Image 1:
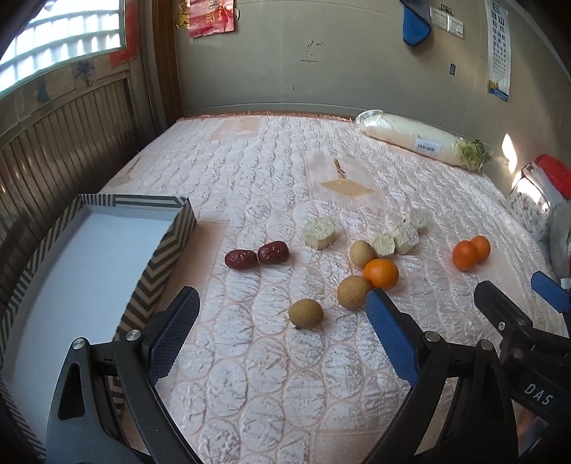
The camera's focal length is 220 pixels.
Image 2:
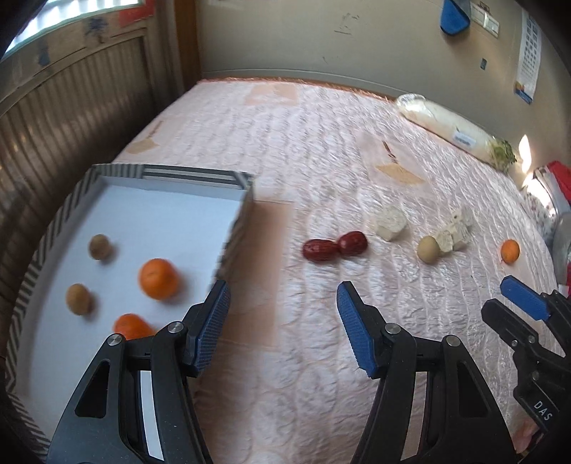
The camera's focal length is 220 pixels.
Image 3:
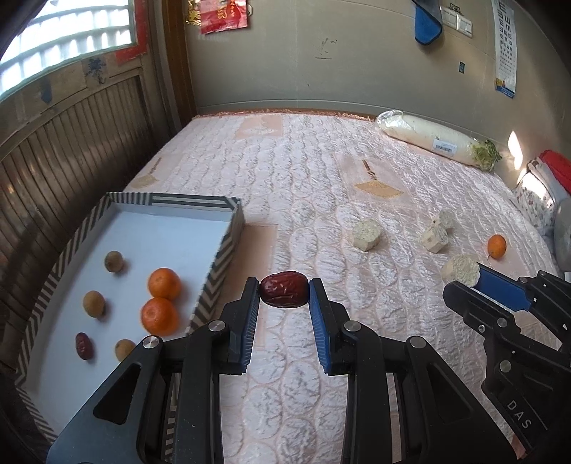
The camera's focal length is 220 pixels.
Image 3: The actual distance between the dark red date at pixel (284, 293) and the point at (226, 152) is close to 33 cm.
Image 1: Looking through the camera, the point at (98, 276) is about 18 cm away.
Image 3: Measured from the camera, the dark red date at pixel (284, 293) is 11 cm away.
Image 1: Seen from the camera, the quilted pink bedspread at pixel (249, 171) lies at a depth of 31 cm.
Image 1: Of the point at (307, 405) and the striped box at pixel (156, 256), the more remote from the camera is the striped box at pixel (156, 256).
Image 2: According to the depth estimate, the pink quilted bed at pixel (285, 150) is 27 cm from the camera.
